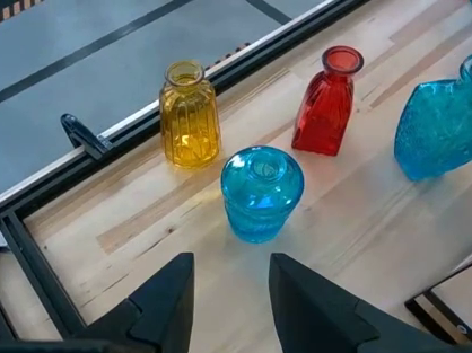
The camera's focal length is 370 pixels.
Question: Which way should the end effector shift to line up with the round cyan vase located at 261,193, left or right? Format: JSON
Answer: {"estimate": "right"}

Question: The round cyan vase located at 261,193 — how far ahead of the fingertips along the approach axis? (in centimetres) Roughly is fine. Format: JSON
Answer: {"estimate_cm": 18}

